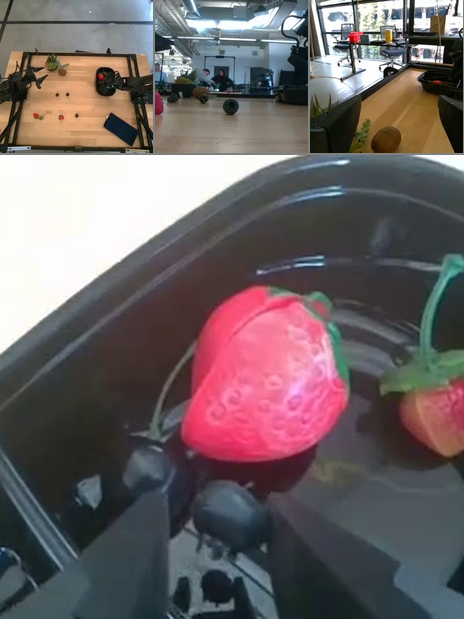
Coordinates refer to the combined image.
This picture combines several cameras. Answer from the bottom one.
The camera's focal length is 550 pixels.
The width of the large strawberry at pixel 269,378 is 39 mm.
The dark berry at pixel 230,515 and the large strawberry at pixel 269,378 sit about 34 mm from each other.
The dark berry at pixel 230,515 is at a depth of 130 mm.
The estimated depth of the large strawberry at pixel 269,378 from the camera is 130 mm.
